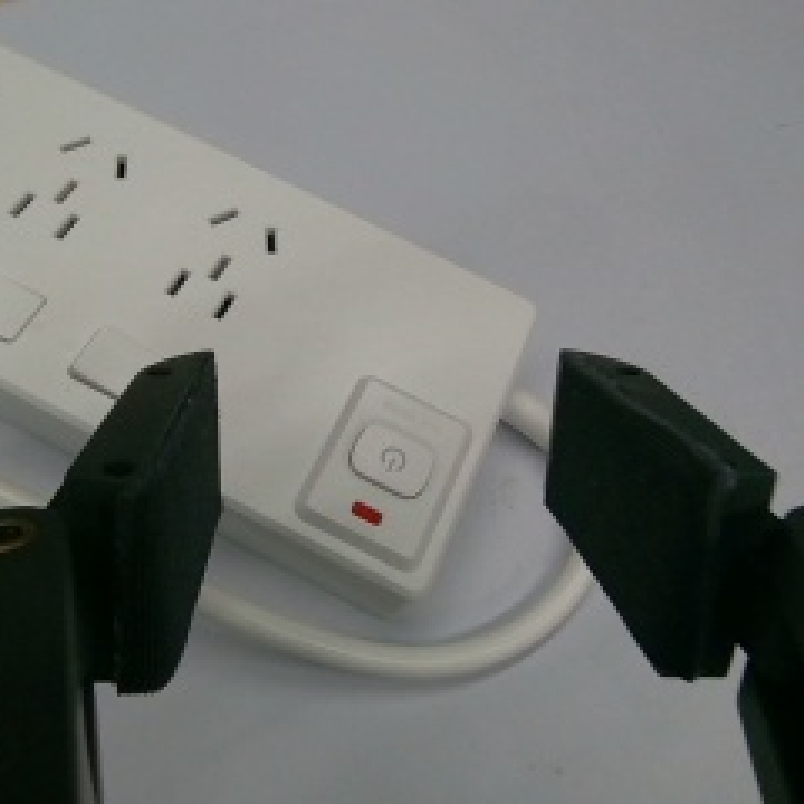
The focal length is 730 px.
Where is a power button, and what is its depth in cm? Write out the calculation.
Position in the image: (390, 457)
Endpoints: (353, 443), (426, 477)
Apparent size = √((426 - 353)² + (477 - 443)²) = 81 px
Actual size ≈ 1.8 cm
Depth = focal length · actual size / apparent size = 730 · 1.8 / 81 = 16.2 cm
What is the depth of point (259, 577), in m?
0.171
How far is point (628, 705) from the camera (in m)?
0.170
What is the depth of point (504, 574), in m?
0.180
